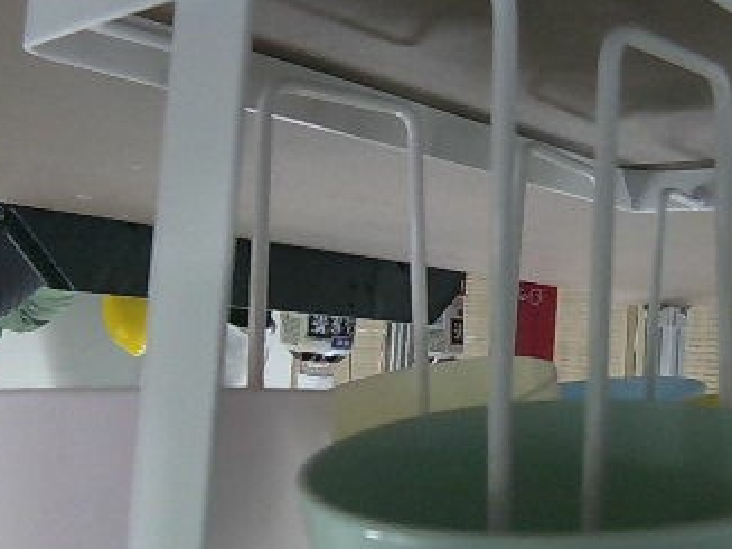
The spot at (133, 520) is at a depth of 16 cm.
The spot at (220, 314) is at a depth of 15 cm.
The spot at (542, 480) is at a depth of 18 cm.
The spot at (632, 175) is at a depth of 36 cm.
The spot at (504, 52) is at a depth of 15 cm.
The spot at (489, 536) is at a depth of 12 cm.
